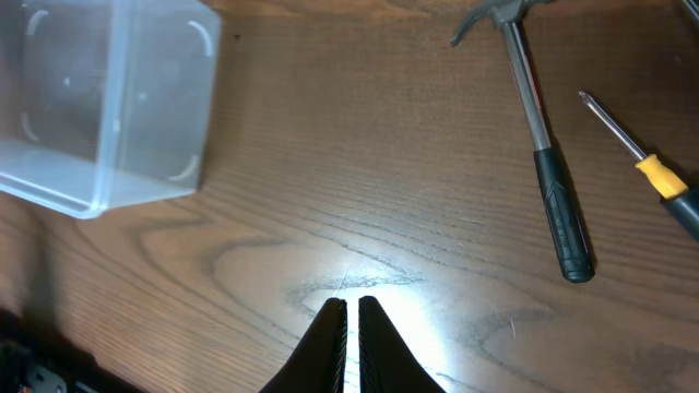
If a vertical line swept across the image from right to left, which would it hit last: the hammer at (554, 173) or the screwdriver at (680, 198)? Return JSON.
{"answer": "the hammer"}
Using clock directions with 12 straight ahead, is the container at (89, 96) nearer 9 o'clock or 3 o'clock for someone in front of the camera facing it? Return JSON.
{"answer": "3 o'clock"}
Say someone nudges the hammer at (554, 173) straight away from the middle of the picture. Would it slide right or left? Return JSON.
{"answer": "right"}
If the gripper moved sideways into the screwdriver at (680, 198), which side of the gripper, right or left, would trail behind the contact, as the camera sees it? Return JSON.
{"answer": "left"}
